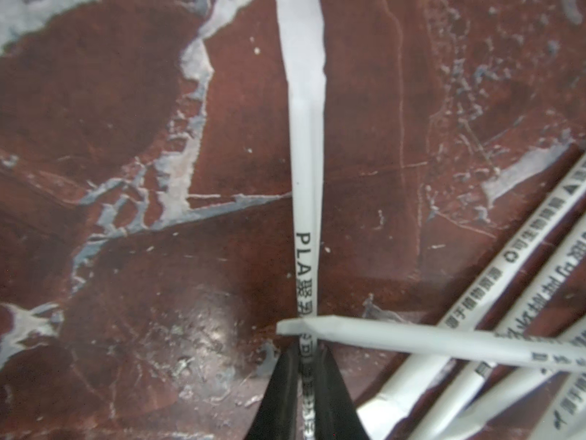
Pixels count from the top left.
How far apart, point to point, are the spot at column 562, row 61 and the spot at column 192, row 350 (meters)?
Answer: roughly 0.166 meters
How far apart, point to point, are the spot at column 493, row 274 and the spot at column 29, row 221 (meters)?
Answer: roughly 0.166 meters
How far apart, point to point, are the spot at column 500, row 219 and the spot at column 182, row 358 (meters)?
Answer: roughly 0.132 meters
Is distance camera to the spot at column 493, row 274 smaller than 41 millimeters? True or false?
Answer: false
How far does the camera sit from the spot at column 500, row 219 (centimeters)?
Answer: roughly 9.0 centimeters
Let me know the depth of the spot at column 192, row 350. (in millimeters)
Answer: roughly 98 millimeters
